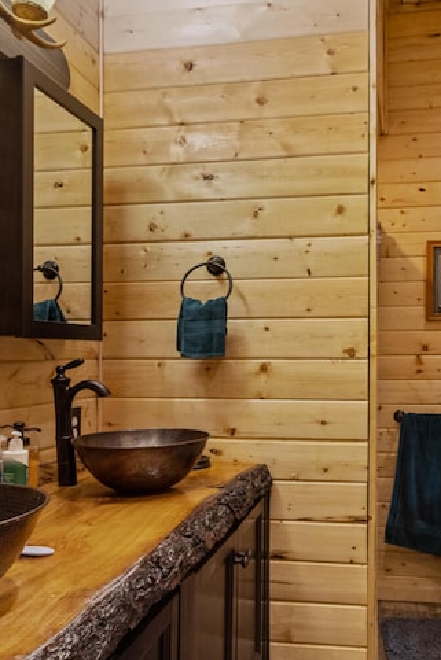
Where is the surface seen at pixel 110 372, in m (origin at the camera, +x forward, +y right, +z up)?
(2.11, -0.36, -0.14)

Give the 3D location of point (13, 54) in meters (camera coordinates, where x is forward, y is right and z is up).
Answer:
(1.61, -0.51, 0.69)

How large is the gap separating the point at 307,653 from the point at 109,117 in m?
1.86

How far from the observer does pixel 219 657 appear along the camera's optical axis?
4.60 ft

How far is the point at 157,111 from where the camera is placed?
207 centimetres

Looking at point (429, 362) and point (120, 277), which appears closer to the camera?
point (120, 277)

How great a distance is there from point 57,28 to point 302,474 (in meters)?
1.54

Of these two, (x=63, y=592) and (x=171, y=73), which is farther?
(x=171, y=73)

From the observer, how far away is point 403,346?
3.10 m

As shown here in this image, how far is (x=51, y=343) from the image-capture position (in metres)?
1.83

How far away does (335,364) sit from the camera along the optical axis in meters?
1.87

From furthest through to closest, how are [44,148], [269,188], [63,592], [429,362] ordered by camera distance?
[429,362] → [269,188] → [44,148] → [63,592]

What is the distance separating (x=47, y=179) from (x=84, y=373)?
0.65m

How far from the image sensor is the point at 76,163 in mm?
1824

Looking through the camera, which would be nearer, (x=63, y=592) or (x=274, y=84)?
(x=63, y=592)

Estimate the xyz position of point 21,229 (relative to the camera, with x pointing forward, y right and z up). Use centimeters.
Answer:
(150, -45, 24)

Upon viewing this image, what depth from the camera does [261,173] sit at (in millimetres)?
1948

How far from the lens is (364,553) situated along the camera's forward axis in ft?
6.02

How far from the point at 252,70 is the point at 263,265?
0.63 m

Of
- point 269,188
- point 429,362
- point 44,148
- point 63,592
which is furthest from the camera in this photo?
point 429,362

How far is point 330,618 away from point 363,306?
971 mm

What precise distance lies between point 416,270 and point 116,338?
68.6 inches

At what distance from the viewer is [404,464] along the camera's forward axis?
2952 mm
